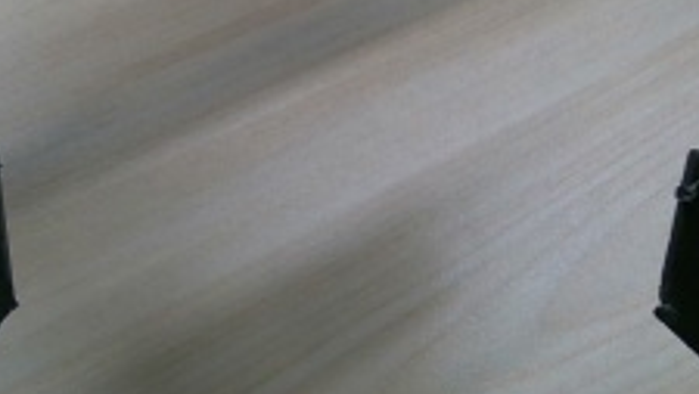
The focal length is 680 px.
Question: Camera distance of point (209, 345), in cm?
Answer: Maybe 13.0 cm.

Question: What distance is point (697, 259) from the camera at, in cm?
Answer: The camera is 8.9 cm from point (697, 259).

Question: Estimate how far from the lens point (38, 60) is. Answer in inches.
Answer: 5.0 in from the camera.

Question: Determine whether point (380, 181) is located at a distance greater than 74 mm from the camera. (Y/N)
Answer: Y

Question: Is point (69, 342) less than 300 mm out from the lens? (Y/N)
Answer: Y

